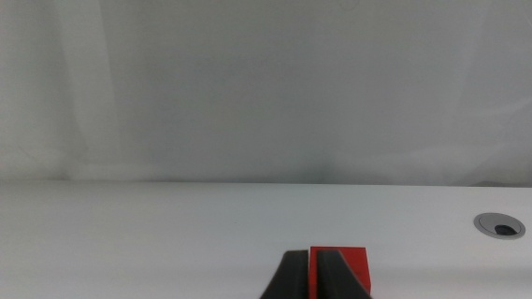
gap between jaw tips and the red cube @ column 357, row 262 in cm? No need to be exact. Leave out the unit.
25
